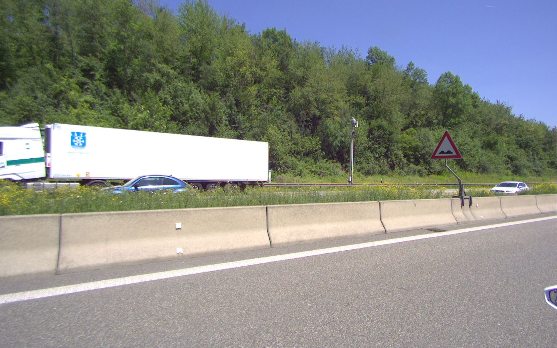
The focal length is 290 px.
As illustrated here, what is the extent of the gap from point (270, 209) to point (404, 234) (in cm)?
373

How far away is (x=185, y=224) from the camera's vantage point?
5.20 m

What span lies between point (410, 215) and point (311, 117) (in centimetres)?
4563

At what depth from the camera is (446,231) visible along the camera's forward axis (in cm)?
801

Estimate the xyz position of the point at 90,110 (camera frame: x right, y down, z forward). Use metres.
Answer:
(-20.44, -6.82, 30.69)

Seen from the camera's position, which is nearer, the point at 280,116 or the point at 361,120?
the point at 280,116

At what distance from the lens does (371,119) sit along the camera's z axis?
2314 inches

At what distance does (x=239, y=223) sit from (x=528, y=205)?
1395 centimetres

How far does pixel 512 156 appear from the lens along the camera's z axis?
7679cm

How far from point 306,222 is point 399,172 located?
4754cm

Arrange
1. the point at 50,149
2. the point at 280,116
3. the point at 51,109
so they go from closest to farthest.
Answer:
the point at 50,149
the point at 51,109
the point at 280,116

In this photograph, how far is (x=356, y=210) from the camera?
742 cm

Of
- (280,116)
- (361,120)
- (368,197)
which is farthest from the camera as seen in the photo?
(361,120)

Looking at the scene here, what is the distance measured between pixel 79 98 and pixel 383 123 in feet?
141

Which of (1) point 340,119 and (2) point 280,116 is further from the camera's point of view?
(1) point 340,119

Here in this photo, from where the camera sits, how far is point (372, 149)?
161 ft

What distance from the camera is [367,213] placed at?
765 cm

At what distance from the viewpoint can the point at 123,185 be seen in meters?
6.18

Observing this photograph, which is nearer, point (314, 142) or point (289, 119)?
point (289, 119)

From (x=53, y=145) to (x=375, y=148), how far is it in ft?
141

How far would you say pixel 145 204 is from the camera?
5.54 m

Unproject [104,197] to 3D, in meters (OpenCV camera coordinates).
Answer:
(-3.40, 0.39, 5.50)

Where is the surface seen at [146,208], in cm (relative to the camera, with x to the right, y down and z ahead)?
(-253, 60, 539)
